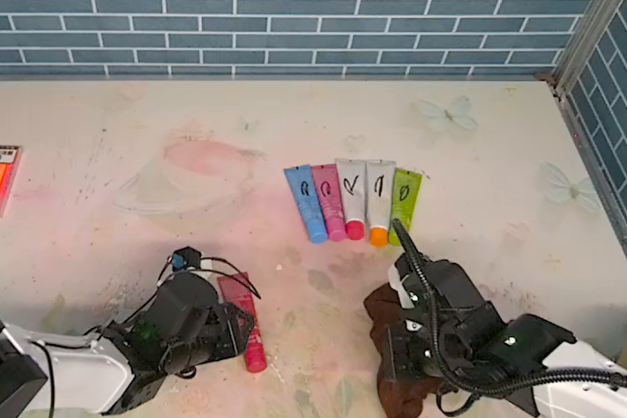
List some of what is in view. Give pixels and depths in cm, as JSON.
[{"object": "brown wiping cloth", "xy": [402, 401], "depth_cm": 82.5}, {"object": "magenta toothpaste tube", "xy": [326, 175], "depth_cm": 108.7}, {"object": "green toothpaste tube", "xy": [406, 184], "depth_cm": 107.4}, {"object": "white orange-capped toothpaste tube", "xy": [380, 175], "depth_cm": 107.2}, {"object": "white pink-capped toothpaste tube", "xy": [351, 173], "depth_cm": 108.3}, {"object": "blue toothpaste tube", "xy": [302, 180], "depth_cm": 107.1}]
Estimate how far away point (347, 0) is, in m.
1.13
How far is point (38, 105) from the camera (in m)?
1.21
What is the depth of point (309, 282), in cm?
97.2
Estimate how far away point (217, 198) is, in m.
1.07
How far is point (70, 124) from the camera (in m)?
1.17
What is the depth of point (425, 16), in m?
1.16
